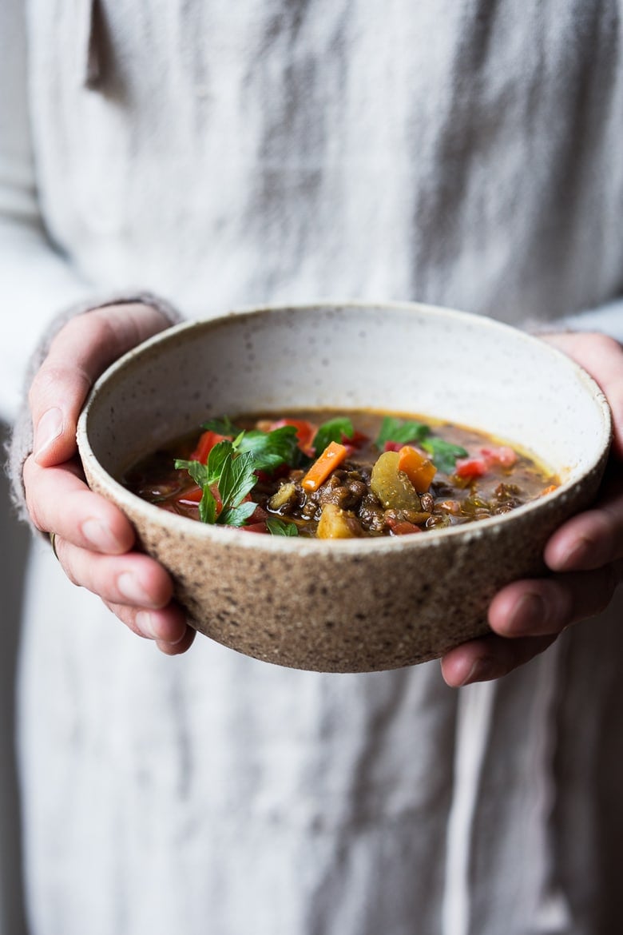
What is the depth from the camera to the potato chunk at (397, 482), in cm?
67.8
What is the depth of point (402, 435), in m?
0.737
